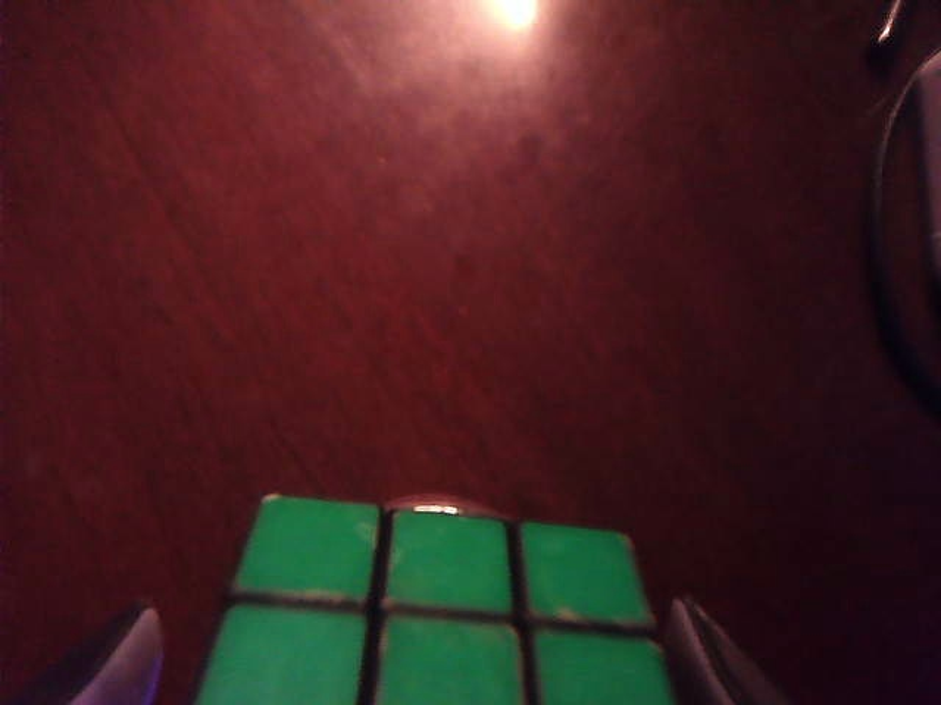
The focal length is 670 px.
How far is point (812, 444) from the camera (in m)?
0.214
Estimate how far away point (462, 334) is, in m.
0.212
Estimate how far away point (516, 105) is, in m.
0.225
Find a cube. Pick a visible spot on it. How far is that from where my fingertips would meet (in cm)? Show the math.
Where the fingertips would meet: pixel (416, 610), depth ~ 9.6 cm
Cube: pixel (582, 579), depth ~ 9.3 cm
Ahead = object depth - fingertip depth = 9.3 - 9.6 = -0.3 cm
Right of the fingertips ~ 2.3 cm
Down from the fingertips ~ -0.5 cm
Distance = sqrt(ahead**2 + right**2 + down**2) = sqrt((-0.3)**2 + 2.3**2 + (-0.5)**2) = 2.4 cm
